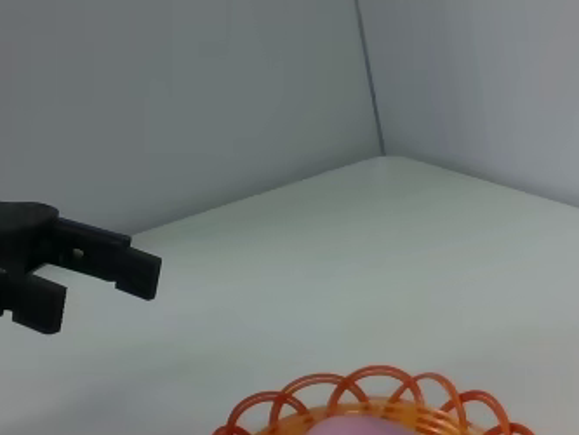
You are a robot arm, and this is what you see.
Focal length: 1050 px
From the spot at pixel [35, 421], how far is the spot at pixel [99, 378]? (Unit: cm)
5.1 centimeters
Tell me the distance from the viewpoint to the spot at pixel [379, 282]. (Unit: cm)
68.6 centimeters
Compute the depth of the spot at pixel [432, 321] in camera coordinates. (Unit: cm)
61.8 centimeters
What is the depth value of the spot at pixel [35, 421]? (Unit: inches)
23.5 inches
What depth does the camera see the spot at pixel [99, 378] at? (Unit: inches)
24.9 inches
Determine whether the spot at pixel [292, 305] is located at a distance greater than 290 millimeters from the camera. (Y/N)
Y
